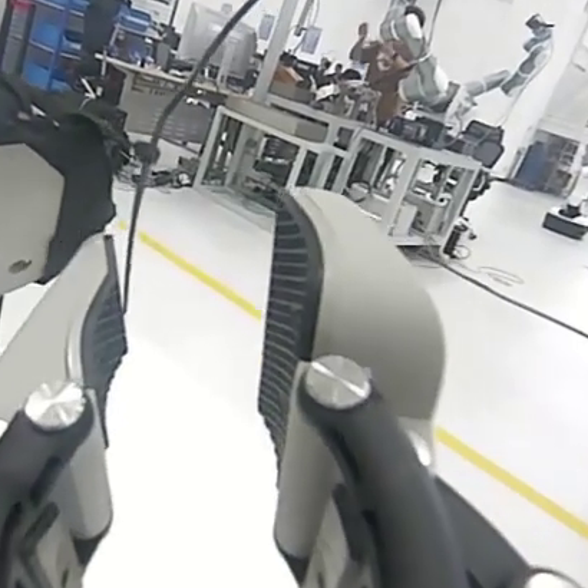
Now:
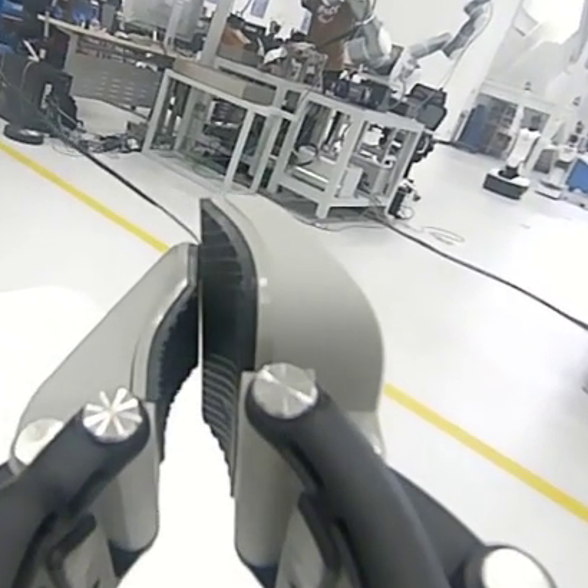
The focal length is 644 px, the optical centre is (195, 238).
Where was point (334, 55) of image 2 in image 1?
[389, 92]
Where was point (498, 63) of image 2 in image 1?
[557, 99]
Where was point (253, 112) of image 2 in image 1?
[305, 149]
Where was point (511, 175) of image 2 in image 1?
[572, 214]
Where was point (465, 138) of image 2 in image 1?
[522, 175]
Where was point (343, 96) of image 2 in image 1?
[397, 133]
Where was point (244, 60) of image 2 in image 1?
[297, 97]
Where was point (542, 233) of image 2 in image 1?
out of view
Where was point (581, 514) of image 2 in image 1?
out of view
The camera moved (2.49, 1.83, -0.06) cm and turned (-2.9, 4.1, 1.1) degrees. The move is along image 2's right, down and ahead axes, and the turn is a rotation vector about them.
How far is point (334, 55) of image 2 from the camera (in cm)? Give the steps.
Match in image 1: (389, 92)
Lens distortion: small
Corrected for the turn = (389, 92) rotated by (2.9, -4.1, -1.1) degrees = (339, 57)
Shift in x = 339 − 334 = 5 px, too small to triangulate
Depth by eye ≈ 420.5 cm
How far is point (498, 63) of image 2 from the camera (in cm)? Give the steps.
Match in image 1: (557, 99)
Lens distortion: small
Corrected for the turn = (557, 99) rotated by (2.9, -4.1, -1.1) degrees = (500, 64)
Shift in x = 500 − 498 = 2 px, too small to triangulate
Depth by eye ≈ 636.1 cm
